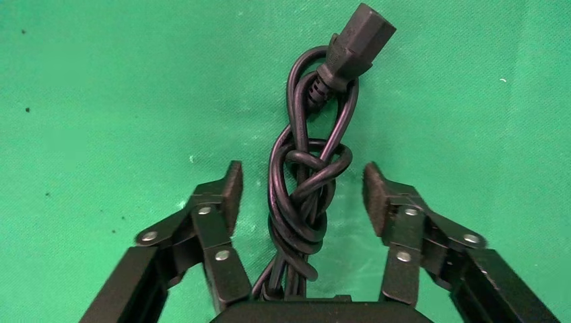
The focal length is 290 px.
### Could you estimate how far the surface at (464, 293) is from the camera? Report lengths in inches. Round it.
4in.

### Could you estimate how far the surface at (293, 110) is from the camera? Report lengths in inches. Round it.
6in.

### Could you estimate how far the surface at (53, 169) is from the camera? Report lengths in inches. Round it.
7in.

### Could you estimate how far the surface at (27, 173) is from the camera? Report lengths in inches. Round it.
7in.

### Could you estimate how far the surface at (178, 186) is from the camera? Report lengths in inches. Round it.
7in.

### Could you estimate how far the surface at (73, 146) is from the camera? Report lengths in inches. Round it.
7in.

